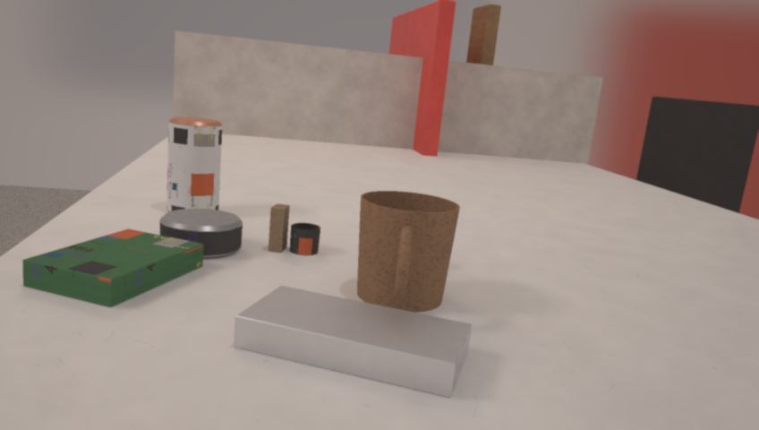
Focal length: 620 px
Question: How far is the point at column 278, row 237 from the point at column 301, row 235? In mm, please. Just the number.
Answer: 25

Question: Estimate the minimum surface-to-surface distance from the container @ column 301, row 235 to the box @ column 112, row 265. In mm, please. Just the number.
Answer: 108

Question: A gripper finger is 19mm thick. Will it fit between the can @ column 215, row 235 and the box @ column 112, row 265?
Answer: no

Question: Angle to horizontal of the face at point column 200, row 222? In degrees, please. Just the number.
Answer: 1

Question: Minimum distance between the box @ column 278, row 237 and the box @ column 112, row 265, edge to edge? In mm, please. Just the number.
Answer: 89

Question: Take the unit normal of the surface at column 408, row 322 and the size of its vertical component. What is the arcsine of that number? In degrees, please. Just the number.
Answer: 90

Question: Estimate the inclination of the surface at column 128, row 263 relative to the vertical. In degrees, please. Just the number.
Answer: 90

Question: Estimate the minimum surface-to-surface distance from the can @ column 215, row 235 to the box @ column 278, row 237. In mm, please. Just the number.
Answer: 29

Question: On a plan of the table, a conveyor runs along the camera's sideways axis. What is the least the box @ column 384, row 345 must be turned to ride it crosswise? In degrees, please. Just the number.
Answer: 75

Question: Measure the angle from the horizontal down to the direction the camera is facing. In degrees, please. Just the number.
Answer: 13

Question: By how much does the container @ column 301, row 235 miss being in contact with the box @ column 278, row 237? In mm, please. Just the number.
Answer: 4

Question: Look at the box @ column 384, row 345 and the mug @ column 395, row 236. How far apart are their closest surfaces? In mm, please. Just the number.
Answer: 21

